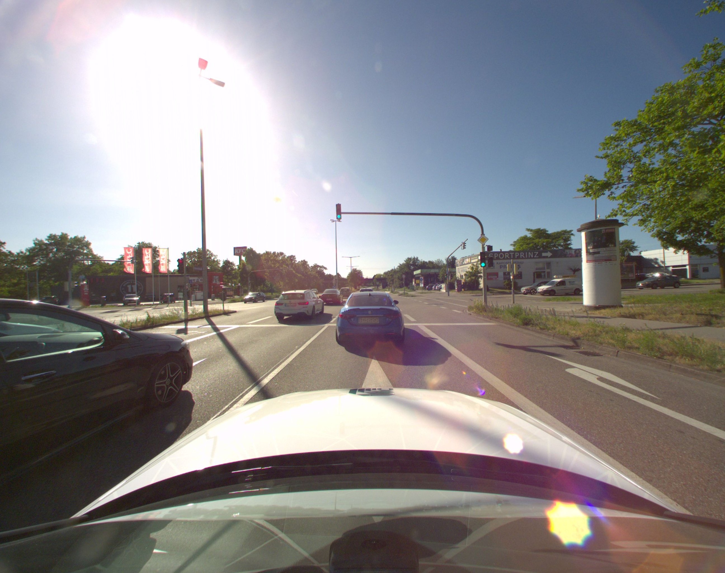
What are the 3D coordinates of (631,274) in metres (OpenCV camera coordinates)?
(43.28, -1.77, 44.57)

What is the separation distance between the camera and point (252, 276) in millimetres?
59065

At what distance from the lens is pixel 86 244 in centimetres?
6942

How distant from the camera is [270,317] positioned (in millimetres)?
14728

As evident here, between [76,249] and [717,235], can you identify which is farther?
[76,249]

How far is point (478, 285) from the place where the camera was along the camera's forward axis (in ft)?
144

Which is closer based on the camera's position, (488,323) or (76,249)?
(488,323)

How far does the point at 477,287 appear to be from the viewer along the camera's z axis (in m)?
44.1

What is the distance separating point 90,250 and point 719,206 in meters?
100

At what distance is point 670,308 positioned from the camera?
31.7 feet

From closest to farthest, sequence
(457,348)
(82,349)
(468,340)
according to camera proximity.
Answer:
(82,349) < (457,348) < (468,340)

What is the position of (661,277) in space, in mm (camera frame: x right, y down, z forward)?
(35060, -866, 32343)

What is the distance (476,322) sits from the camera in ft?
37.4

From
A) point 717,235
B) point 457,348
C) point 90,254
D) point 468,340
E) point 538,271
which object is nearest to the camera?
point 457,348

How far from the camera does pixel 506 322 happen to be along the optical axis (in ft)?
35.2

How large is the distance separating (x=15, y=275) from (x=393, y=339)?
94.8 m

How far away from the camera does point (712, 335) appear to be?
20.8ft

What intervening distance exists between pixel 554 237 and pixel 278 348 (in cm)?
7403

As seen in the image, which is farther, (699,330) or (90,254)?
(90,254)

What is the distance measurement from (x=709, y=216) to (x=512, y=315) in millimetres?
6817

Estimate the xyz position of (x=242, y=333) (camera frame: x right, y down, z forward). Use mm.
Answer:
(-4358, 1672, 9410)

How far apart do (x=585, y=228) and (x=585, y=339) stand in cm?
852

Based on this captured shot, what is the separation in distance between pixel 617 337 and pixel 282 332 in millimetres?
9332
